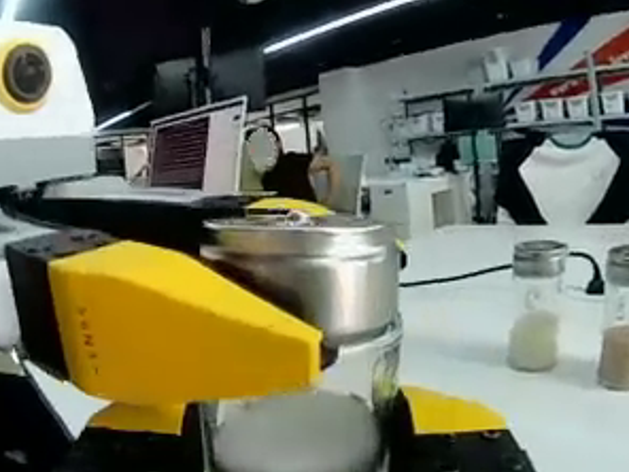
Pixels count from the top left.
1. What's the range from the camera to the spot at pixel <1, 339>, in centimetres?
It's about 7.7 centimetres away.
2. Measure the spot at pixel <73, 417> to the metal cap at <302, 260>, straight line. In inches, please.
Somewhere around 15.9 inches.
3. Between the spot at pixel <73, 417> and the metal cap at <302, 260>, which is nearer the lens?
The metal cap at <302, 260> is the nearer one.
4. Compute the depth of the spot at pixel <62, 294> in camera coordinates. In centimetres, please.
Around 6.7 centimetres.
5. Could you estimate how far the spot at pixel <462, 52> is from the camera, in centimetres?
Roughly 511.4 centimetres.
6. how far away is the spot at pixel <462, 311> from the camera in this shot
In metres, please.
Roughly 0.593 metres from the viewpoint.
